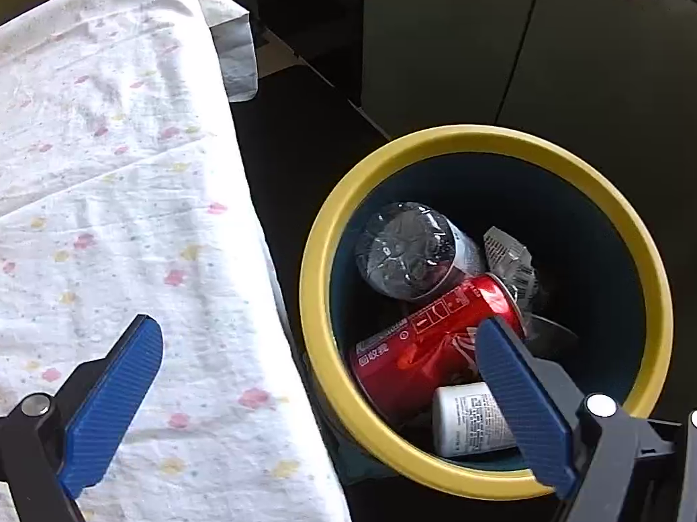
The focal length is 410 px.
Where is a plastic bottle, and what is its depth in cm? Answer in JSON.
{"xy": [413, 252], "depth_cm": 24.3}
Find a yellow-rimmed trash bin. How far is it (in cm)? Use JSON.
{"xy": [484, 177], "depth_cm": 27.7}
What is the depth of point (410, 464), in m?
0.154
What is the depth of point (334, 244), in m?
0.227
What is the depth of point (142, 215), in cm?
18.3
